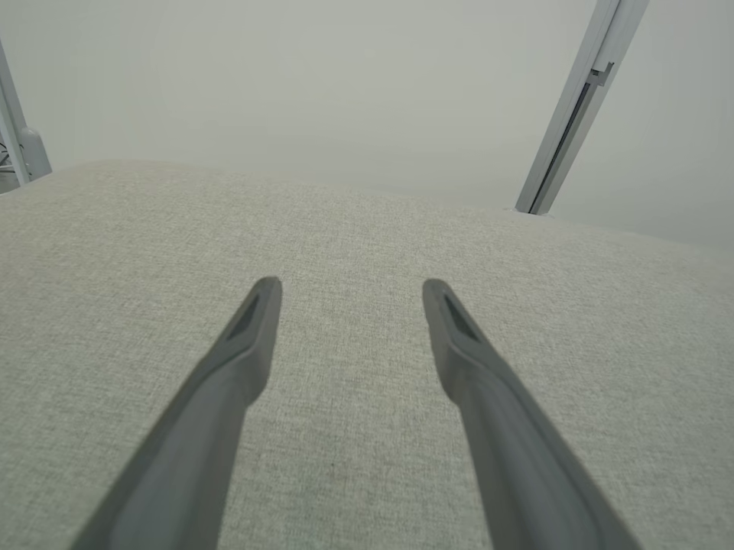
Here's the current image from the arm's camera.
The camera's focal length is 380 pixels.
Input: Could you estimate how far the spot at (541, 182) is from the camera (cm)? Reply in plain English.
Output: Seen from the camera, the spot at (541, 182) lies at a depth of 67.7 centimetres.
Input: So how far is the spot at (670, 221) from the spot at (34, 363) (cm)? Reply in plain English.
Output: A straight line from the spot at (670, 221) to the spot at (34, 363) would be 90.3 centimetres long.
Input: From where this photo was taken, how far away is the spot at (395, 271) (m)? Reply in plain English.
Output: The camera sees the spot at (395, 271) at a depth of 0.271 metres.
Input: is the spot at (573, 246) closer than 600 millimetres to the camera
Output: yes
